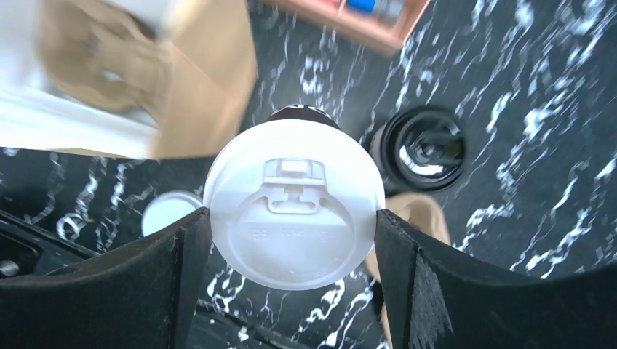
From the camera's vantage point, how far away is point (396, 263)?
107 mm

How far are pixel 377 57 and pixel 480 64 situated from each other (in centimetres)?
13.7

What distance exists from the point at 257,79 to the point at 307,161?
0.295 meters

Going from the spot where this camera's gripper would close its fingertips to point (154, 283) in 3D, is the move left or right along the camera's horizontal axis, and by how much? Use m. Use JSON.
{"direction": "left", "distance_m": 0.035}

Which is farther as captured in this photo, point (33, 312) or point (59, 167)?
point (59, 167)

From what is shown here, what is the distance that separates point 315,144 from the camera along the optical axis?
0.133 meters

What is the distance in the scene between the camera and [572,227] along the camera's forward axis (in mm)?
435

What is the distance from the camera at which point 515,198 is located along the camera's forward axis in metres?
0.427

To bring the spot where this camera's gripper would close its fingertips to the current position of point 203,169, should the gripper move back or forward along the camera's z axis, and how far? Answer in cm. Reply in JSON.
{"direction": "forward", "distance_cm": 25.4}

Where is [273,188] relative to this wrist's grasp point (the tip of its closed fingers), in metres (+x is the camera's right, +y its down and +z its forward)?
(-0.008, -0.013, -0.011)

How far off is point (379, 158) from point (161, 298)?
26.3 centimetres

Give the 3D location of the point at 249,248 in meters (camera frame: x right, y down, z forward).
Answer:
(-0.029, 0.034, 0.152)

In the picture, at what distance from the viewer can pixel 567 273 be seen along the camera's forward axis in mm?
441

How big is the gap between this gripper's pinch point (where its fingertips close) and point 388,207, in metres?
0.245

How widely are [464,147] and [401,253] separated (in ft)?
0.734

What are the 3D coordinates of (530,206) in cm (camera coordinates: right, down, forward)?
(30.5, 4.0, 43.0)

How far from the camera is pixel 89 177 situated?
0.396 meters

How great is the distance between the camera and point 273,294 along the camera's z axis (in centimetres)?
42.2

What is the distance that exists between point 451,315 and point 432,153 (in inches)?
9.68

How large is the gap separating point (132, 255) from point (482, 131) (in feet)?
1.444

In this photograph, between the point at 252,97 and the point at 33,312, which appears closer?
the point at 33,312

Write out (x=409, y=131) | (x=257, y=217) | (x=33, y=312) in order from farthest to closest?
(x=409, y=131)
(x=257, y=217)
(x=33, y=312)

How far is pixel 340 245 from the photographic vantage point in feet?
0.497

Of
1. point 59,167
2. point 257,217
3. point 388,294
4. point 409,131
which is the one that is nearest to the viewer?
point 388,294

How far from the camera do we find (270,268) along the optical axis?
15.8 cm

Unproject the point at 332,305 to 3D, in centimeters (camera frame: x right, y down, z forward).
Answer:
(3.2, 17.3, 42.8)

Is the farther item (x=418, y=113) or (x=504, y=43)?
(x=504, y=43)
